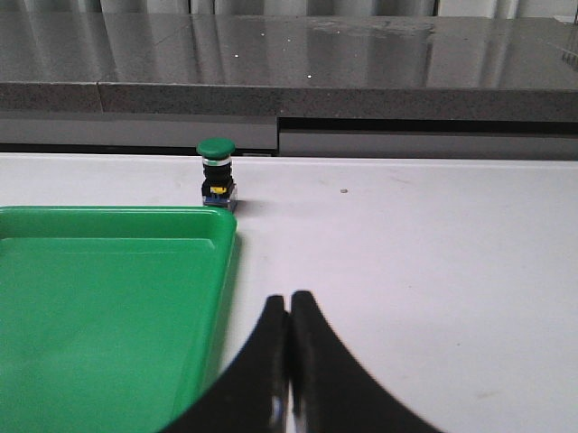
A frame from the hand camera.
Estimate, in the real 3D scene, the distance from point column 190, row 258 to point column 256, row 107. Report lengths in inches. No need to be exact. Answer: 9 inches
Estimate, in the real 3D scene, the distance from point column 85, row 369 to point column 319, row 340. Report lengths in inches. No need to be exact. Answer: 11 inches
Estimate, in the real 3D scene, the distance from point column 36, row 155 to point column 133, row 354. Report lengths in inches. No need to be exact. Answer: 16 inches
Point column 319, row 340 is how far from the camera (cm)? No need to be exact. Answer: 9 centimetres
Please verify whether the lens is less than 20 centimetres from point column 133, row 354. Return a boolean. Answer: False
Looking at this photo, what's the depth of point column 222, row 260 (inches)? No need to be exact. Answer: 15 inches
